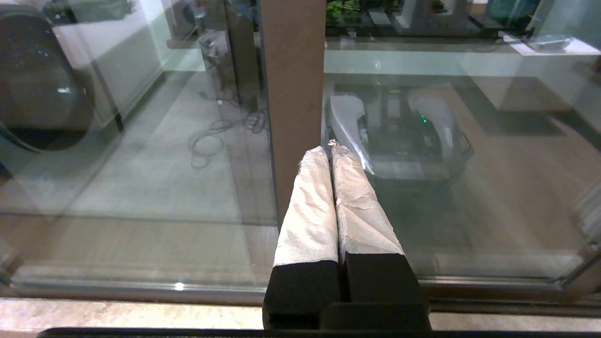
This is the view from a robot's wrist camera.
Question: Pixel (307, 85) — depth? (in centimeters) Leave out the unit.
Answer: 30.6

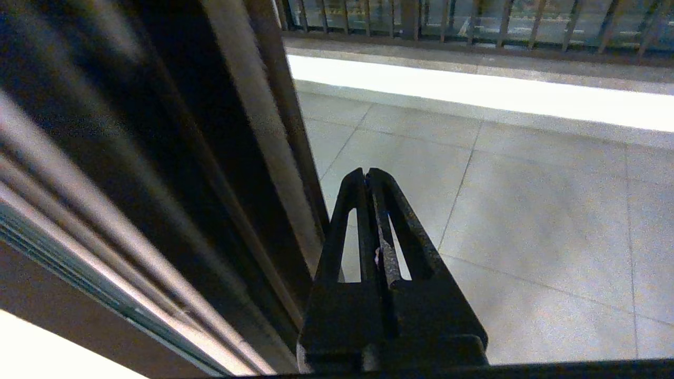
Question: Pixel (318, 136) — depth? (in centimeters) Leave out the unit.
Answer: 165.9

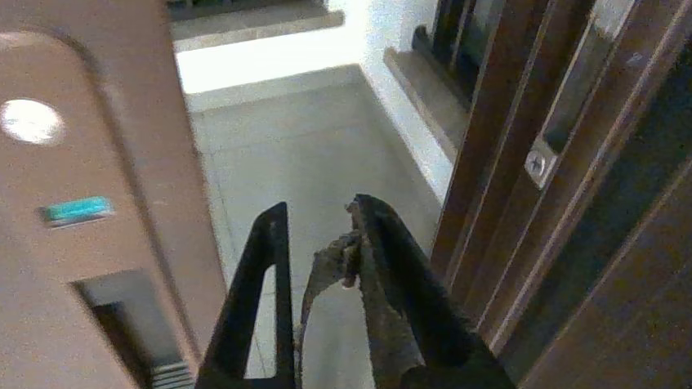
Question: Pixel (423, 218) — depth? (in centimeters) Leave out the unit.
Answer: 148.1

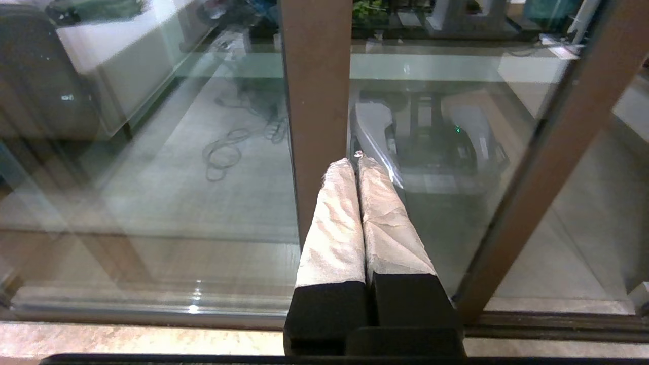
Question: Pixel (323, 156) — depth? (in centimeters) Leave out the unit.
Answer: 36.1

